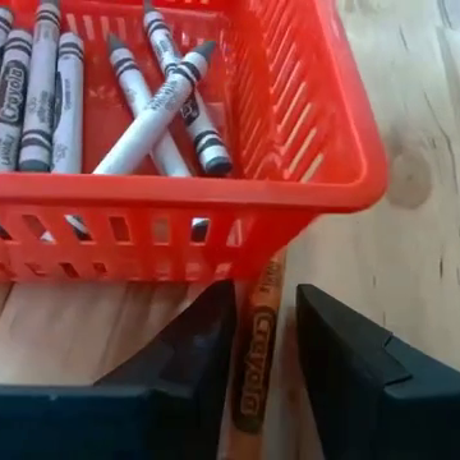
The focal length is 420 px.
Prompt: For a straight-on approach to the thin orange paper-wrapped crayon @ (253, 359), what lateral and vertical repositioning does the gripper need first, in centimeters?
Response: left by 0.4 centimetres, then down by 0.4 centimetres

